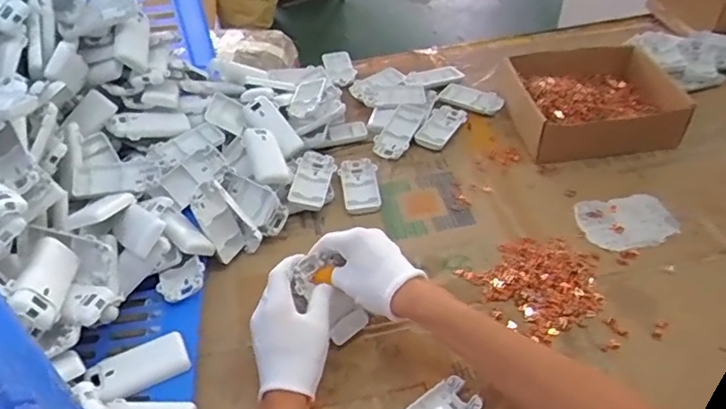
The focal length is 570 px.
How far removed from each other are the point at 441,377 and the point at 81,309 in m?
0.345

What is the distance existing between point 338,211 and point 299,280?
151 millimetres

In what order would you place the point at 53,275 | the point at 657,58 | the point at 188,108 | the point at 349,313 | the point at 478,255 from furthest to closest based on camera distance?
the point at 657,58, the point at 188,108, the point at 478,255, the point at 349,313, the point at 53,275

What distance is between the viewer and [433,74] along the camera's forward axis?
2.878ft

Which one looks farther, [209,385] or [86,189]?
[86,189]

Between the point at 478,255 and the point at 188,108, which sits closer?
the point at 478,255

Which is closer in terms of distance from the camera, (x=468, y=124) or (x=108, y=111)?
(x=108, y=111)

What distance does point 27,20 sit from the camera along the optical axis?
2.082 feet

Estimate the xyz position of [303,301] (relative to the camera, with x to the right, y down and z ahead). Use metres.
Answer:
(-0.060, 0.099, 0.581)

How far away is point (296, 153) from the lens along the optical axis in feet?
2.507

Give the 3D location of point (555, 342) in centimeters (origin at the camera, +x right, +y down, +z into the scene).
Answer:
(19.7, 14.1, 58.1)

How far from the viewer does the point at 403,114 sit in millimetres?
812

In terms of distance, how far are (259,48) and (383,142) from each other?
2.267 ft

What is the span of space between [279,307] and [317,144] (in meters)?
0.307

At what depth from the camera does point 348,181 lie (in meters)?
0.746

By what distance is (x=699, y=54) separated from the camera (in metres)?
0.867

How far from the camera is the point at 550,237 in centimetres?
66.7

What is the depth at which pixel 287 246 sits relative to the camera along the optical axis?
685 millimetres

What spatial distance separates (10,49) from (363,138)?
43.1 cm

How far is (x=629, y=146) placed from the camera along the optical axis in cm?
74.7

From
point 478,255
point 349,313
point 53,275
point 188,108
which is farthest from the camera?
point 188,108

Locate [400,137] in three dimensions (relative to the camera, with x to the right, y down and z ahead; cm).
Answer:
(5.3, -9.2, 79.2)

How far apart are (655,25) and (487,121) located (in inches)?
16.51
